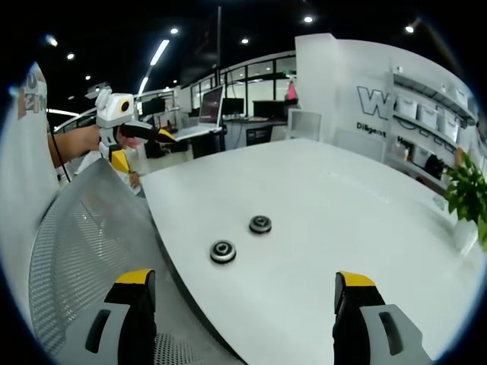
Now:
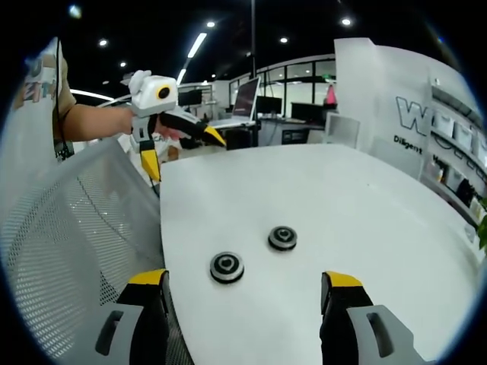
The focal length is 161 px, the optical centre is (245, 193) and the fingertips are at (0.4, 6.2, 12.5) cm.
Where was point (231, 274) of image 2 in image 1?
[227, 255]
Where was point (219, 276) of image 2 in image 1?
[218, 258]
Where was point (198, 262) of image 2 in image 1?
[199, 252]
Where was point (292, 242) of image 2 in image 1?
[268, 226]
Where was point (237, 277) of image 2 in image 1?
[231, 258]
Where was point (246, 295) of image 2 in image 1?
[242, 269]
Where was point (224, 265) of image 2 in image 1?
[221, 249]
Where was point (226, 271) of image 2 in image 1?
[222, 253]
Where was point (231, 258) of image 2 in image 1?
[225, 244]
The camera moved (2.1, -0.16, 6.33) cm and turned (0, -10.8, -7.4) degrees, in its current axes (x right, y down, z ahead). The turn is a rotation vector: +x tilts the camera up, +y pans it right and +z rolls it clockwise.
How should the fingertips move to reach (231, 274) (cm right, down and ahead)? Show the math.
Match in image 1: (227, 255)
Lens distortion: too large to triangulate
Depth by eye ≈ 16.8 cm
Right of the camera ≈ -1.6 cm
Down from the camera ≈ 9.3 cm
Offset = (right, down, depth) - fingertips = (-1.6, 9.3, 16.8) - (0.4, 6.2, 12.5) = (-2.0, 3.1, 4.3) cm
Between the fingers? no
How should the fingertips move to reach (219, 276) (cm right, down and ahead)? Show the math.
Match in image 1: (218, 258)
Lens distortion: small
Corrected for the turn = (218, 258) rotated by (0, 10.8, 7.4) degrees = (241, 255)
Disparity in x = 241 - 219 = 22 px
Pixels from centre = 241 - 245 = -4 px
Depth = (focal length * move right - pixels from centre * move ahead) / disparity = (161 * 2.1 - (-4) * 6.33) / 22 = (338.1 - (-25.32)) / 22 = 363.42 / 22 = 16.5 cm
Right of the camera ≈ -3.0 cm
Down from the camera ≈ 9.5 cm
Offset = (right, down, depth) - fingertips = (-3.0, 9.5, 16.5) - (0.4, 6.2, 12.5) = (-3.4, 3.3, 4.0) cm
Between the fingers? no
